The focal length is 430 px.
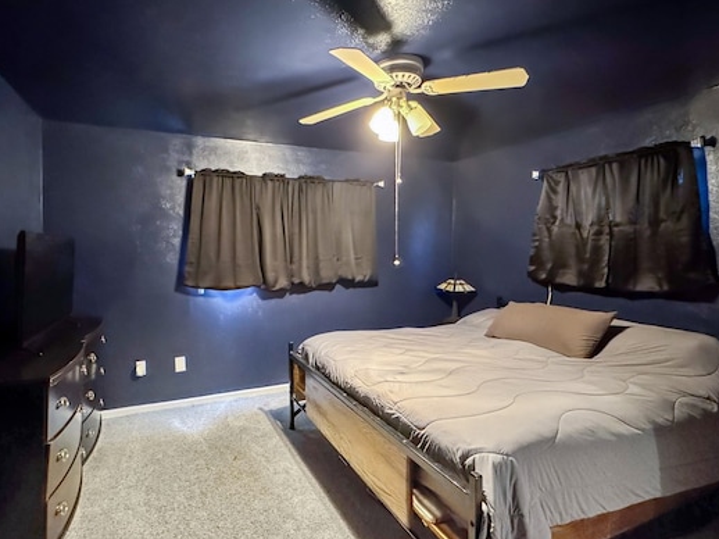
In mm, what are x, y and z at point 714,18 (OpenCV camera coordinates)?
(1667, -1177, 2161)

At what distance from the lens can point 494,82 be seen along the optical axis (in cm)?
217

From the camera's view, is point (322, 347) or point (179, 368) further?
point (179, 368)

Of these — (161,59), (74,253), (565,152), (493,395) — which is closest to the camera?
(493,395)

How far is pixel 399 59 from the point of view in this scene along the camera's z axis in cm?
242

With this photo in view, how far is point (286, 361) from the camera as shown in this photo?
13.1 ft

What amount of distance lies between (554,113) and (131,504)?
3.74 meters

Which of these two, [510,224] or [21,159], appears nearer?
[21,159]

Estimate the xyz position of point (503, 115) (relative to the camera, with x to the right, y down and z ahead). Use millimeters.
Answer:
(1134, -1213, 3528)

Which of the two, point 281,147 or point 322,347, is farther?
point 281,147

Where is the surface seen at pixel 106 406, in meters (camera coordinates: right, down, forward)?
(-2.04, 1.10, 3.31)

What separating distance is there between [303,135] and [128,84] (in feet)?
4.66

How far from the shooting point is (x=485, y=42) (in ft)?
7.91

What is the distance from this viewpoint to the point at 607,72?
8.93 feet

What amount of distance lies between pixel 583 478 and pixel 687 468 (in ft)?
2.15

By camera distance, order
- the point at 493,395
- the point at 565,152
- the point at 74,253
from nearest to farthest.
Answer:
the point at 493,395 < the point at 74,253 < the point at 565,152

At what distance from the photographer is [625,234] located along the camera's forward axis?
3049 mm

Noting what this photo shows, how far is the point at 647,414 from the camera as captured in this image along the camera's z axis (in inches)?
69.1

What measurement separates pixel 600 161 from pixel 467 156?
4.79 ft

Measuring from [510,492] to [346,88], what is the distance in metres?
2.55

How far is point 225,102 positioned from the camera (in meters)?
3.05

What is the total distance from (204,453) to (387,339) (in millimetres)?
1416

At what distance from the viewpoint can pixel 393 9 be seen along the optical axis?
2.07 metres
